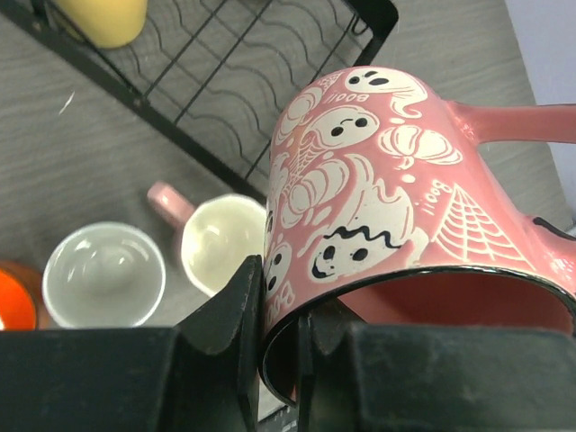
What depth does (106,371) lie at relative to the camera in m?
0.031

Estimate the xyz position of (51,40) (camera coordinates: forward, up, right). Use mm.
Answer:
(320, 146, -197)

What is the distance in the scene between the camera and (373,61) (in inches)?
20.43

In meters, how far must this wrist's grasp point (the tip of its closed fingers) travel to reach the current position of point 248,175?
0.274

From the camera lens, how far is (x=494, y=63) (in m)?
0.615

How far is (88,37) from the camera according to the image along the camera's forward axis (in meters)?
0.342

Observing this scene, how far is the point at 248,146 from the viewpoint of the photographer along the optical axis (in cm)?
41.8

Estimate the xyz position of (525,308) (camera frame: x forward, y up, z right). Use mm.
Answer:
(119, -28, 73)

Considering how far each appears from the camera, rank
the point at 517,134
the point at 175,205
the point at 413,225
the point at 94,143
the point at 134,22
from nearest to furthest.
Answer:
the point at 413,225 < the point at 517,134 < the point at 175,205 < the point at 134,22 < the point at 94,143

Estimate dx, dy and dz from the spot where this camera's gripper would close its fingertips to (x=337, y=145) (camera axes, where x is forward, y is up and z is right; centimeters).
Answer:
(-3.3, 4.0, 1.9)

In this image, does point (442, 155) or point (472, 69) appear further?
point (472, 69)

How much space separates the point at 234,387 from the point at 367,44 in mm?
499

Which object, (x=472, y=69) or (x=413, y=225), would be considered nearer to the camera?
(x=413, y=225)

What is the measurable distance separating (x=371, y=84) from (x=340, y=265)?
7.6 cm

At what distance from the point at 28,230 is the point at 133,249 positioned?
13.2cm

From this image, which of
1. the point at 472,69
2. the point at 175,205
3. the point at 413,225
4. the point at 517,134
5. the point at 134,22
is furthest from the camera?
the point at 472,69

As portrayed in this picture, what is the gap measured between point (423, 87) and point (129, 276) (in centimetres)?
24.8

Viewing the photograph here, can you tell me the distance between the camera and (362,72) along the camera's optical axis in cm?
14.3

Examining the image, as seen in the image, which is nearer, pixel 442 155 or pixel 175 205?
pixel 442 155

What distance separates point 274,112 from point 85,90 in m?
0.192

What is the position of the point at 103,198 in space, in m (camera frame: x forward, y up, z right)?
(0.373, 0.017, -0.179)

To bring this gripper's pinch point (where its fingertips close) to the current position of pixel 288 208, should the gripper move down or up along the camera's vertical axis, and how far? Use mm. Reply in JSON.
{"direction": "up", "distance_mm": 21}

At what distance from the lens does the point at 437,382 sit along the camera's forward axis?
0.031 m

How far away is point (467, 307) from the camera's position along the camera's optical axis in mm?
135

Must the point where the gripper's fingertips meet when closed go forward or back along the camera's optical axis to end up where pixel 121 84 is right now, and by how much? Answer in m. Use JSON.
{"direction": "forward", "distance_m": 0.174}

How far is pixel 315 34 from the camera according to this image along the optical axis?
1.506 feet

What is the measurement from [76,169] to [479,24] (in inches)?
24.07
